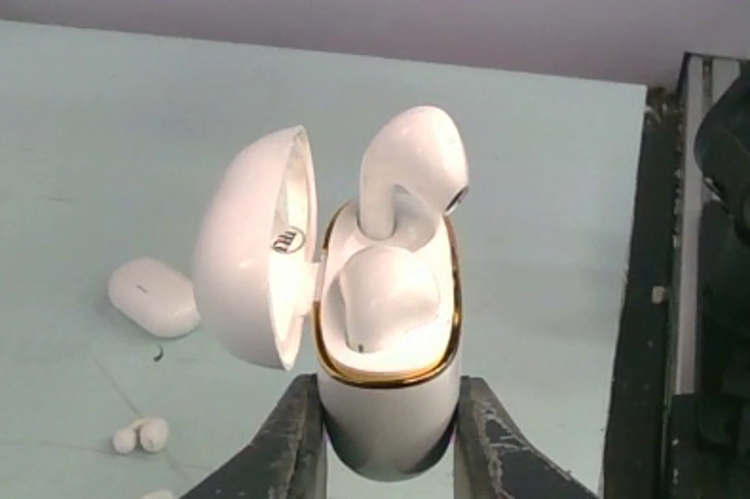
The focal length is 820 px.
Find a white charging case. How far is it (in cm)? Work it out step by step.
Pixel: (262, 262)
Edge pixels: (203, 221), (459, 381)
Apparent size = sqrt((459 - 203)^2 + (381 - 221)^2) = 302 px
True size: about 4.4 cm
Depth = focal length * true size / apparent size = 820 * 4.4 / 302 = 11.9 cm
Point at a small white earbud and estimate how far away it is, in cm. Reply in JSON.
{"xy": [147, 433], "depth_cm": 41.2}
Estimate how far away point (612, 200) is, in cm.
55.9
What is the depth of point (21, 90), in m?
0.689
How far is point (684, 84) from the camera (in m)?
0.680
